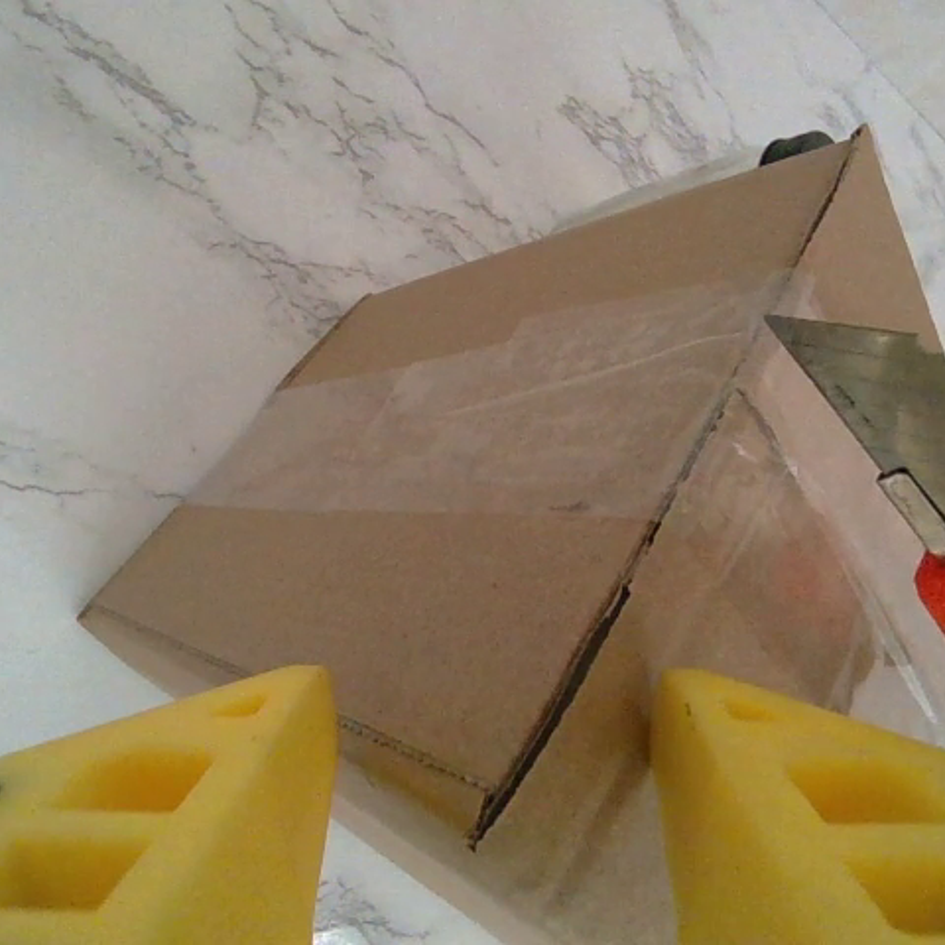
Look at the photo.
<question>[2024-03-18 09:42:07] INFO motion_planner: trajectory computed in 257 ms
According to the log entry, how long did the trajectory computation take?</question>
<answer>257 ms</answer>
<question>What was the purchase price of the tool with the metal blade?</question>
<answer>The price of the tool cannot be determined from the photo.</answer>
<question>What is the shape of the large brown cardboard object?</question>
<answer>A rectangular box</answer>
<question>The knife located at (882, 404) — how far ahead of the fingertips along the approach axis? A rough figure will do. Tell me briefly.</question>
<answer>Roughly 2 cm ahead of the tips.</answer>
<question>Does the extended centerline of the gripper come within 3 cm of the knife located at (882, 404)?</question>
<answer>no</answer>
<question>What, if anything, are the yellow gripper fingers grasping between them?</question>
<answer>Nothing is grasped between them</answer>
